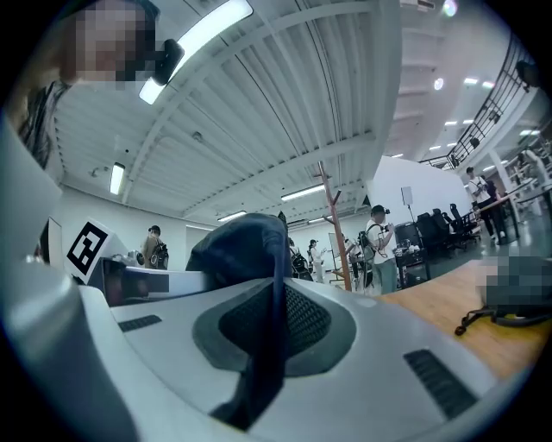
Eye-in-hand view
Need the farther of pixel (291, 103) and pixel (362, 238) from the camera.
Answer: Pixel (362, 238).
What's the distance to pixel (345, 159) from the camera position? A rough figure will do.
Answer: 2.6 meters.
Give me the depth of pixel (187, 242). A rough figure will do.
Answer: 4.2 meters.
